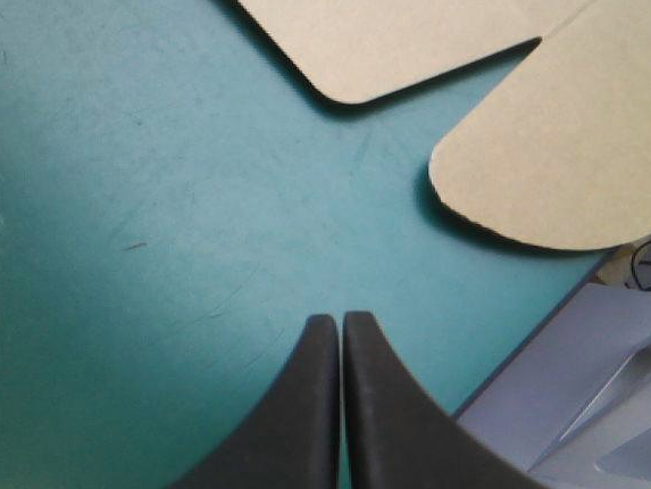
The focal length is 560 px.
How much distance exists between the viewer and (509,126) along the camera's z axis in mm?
244

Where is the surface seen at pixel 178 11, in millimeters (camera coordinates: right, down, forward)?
(-65, -103, 245)

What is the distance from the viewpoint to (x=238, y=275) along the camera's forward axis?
222mm

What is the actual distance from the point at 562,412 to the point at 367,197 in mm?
263

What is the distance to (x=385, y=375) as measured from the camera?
91 mm

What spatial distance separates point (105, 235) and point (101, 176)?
0.024m

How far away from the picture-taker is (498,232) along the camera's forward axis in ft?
0.758

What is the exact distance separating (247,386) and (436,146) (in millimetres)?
124

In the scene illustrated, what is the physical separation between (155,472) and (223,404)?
31mm

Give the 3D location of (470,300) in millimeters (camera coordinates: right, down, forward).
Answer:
(59, 23, 228)

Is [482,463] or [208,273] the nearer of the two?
[482,463]

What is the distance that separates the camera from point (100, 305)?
21.4 cm

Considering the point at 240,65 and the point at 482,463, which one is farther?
the point at 240,65

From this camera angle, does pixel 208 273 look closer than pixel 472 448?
No

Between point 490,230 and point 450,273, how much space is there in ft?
0.081

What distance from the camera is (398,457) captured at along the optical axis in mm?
69

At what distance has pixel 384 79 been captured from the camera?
9.68 inches

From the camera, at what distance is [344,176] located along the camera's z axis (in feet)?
0.772

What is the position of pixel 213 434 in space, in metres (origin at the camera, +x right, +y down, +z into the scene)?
(-0.040, 0.068, 0.208)

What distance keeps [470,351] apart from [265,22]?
0.545 feet

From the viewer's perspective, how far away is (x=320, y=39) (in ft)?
0.812
